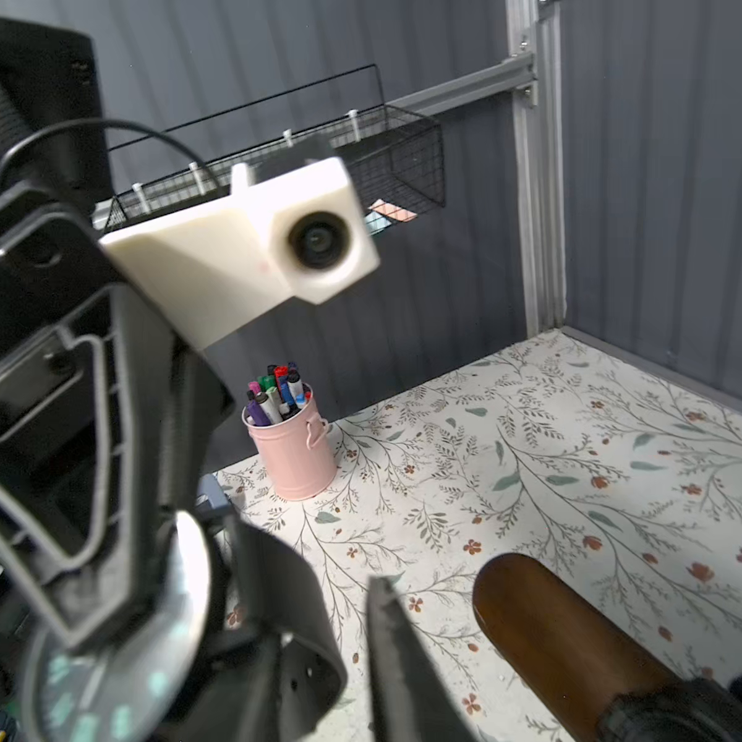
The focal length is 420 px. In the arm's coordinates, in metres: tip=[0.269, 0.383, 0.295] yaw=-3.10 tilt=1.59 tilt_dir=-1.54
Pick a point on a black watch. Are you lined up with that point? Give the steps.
Black watch: at (112, 642)
Going straight down, the gripper lands at: (330, 601)
Gap right in the picture: about -0.033 m
Gap up in the picture: about -0.019 m
Picture right, in the arm's axes = (cos(yaw), sin(yaw)) = (cos(-3.10), sin(-3.10)) = (-0.999, -0.042)
Picture up, in the arm's axes = (-sin(yaw), cos(yaw)) = (0.042, -0.999)
Move = gap right * picture right + gap up * picture up = -0.033 * (-0.999, -0.042) + (-0.019) * (0.042, -0.999) = (0.032, 0.020) m
New position = tip + move = (0.269, 0.383) + (0.032, 0.020) = (0.301, 0.403) m
Length of the move = sqrt(0.032^2 + 0.020^2) = 0.038 m
Lined up (within 0.02 m)? 0.038 >= 0.02, so no
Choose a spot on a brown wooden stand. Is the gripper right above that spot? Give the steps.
Brown wooden stand: at (561, 636)
Going straight down, the gripper lands at: (330, 601)
Gap right in the picture: about 0.081 m
Gap up in the picture: about 0.061 m, after correcting for the viewing angle (in raw pixels, the point is below the landing spot)
Picture right, in the arm's axes = (cos(yaw), sin(yaw)) = (cos(-3.10), sin(-3.10)) = (-0.999, -0.042)
Picture up, in the arm's axes = (-sin(yaw), cos(yaw)) = (0.042, -0.999)
Move = gap right * picture right + gap up * picture up = 0.081 * (-0.999, -0.042) + 0.061 * (0.042, -0.999) = (-0.078, -0.064) m
New position = tip + move = (0.269, 0.383) + (-0.078, -0.064) = (0.191, 0.319) m
Length of the move = sqrt((-0.078)^2 + (-0.064)^2) = 0.101 m
Lined up (within 0.02 m)? 0.101 >= 0.02, so no
